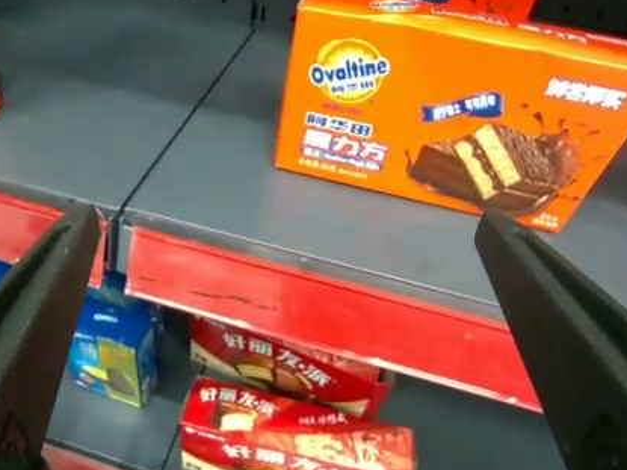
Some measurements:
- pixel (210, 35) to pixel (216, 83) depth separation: 0.065m
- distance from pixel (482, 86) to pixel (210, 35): 0.282m
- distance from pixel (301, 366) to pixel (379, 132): 0.396m
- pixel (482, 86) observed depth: 0.278m
